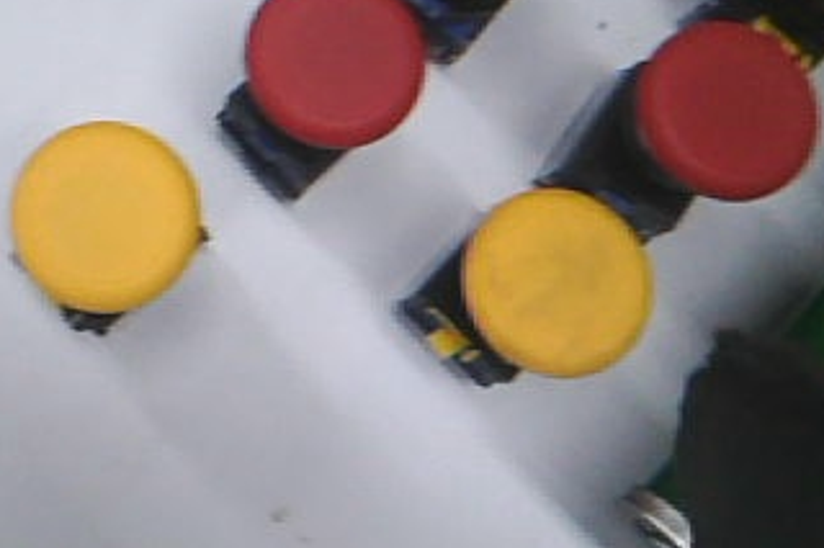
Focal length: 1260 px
From where the picture was taken, the yellow cap located at [106, 212] is about 25.0 cm away.
The span of the yellow button located at [554, 276] from edge to edge is 3.8 cm.
The estimated width of the yellow cap located at [106, 212] is 3.6 cm.
Taking depth into account, the red button located at [336, 47] and the yellow button located at [554, 276] are 6.4 cm apart.
